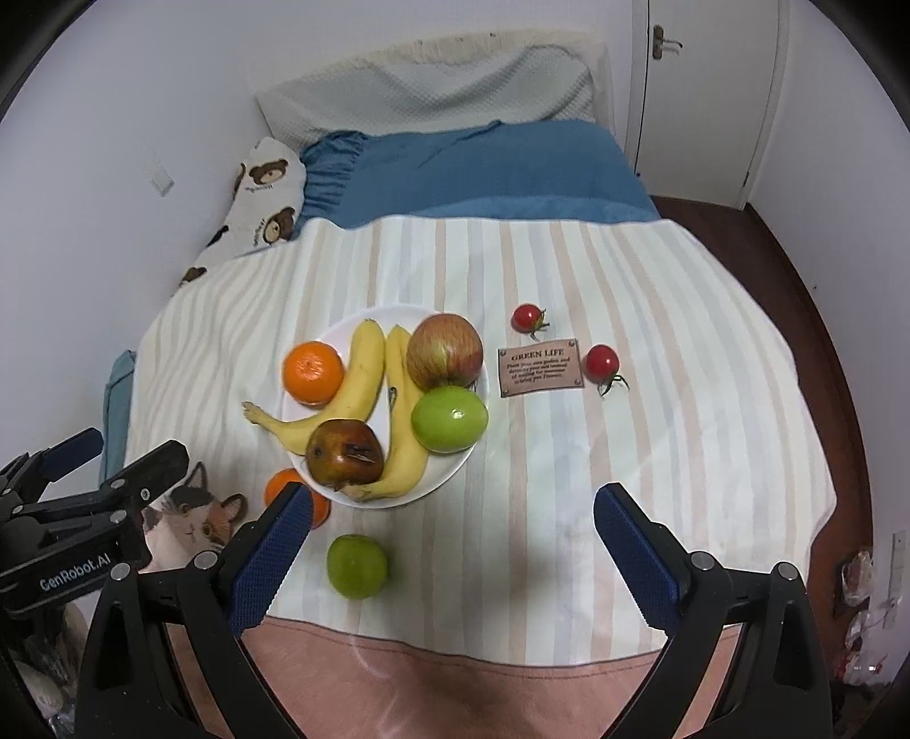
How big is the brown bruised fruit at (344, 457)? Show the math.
Real span ≈ 5.2 cm
Edges: (336, 420), (350, 485)
Span in the image = √((350 - 336)² + (485 - 420)²) = 66 px
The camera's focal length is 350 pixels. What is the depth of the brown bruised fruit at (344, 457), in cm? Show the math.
Distance from the camera = focal length × real span / span in the image = 350 × 5.2 / 66 = 27.6 cm
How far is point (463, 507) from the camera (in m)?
0.273
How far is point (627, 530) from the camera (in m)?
0.081
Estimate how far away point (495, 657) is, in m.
0.207
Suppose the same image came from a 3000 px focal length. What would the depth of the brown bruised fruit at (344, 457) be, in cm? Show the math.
Distance from the camera = focal length × real span / span in the image = 3000 × 5.2 / 66 = 236.4 cm
